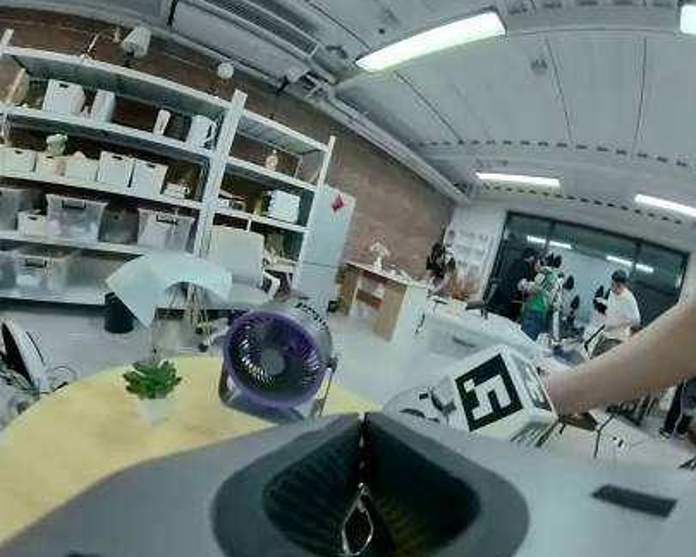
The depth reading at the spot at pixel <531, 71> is 1.57 meters.
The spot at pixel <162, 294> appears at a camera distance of 1.08 meters.
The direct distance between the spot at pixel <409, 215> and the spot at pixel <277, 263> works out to 2.84 meters.
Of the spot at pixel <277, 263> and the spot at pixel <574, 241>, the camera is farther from the spot at pixel <574, 241>.
